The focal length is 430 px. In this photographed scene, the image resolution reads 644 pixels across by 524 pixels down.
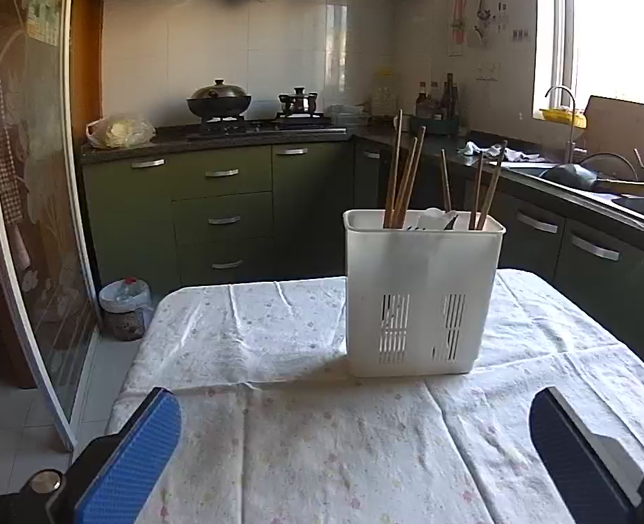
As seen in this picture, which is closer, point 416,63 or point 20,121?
point 20,121

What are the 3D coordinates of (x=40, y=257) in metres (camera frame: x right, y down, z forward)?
(-0.924, -0.021, 1.179)

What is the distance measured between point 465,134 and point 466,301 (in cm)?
179.6

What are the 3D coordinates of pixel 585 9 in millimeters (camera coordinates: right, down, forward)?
(1043, -1047, 1266)

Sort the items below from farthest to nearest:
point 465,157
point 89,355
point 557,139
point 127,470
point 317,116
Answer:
point 317,116
point 89,355
point 557,139
point 465,157
point 127,470

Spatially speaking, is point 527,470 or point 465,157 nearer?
point 527,470

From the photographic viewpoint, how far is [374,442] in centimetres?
33.5

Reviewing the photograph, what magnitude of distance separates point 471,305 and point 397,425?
13.2cm

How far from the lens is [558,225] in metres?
0.86

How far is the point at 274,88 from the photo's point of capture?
90.46 inches

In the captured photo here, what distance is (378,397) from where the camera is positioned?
1.276 ft

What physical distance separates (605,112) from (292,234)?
4.899 ft

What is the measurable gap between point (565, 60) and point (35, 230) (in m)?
2.11

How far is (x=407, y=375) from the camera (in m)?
0.42

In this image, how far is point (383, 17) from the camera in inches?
91.45

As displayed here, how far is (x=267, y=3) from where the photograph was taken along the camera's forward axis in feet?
6.88

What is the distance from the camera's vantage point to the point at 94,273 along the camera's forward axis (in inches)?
71.67

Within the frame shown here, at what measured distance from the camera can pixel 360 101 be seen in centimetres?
248.2

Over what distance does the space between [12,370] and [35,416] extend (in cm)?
38.9

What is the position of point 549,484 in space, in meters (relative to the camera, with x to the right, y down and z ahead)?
(0.178, 0.177, 0.270)

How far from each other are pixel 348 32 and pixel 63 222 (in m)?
1.88

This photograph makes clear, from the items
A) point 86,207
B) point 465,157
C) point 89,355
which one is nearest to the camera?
point 465,157

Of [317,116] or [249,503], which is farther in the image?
[317,116]
